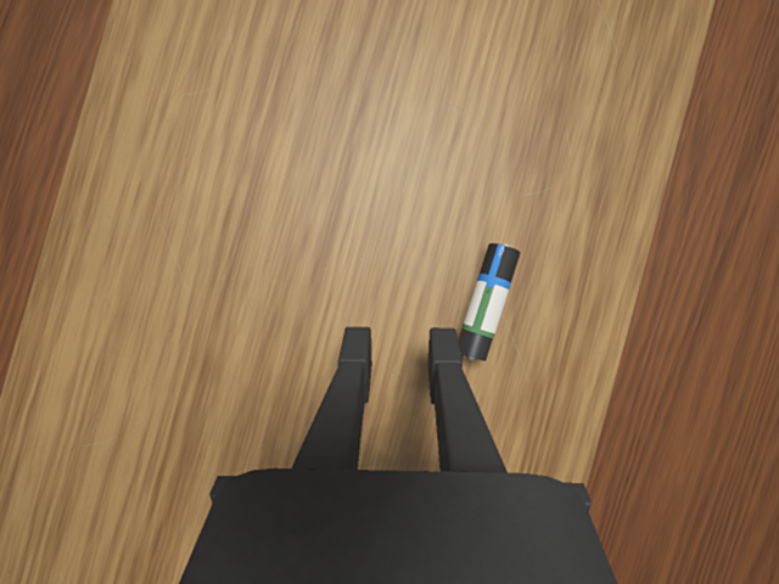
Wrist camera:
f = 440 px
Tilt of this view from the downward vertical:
4 deg
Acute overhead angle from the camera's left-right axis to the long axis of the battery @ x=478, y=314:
72 deg
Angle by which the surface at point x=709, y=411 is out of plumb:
90 deg
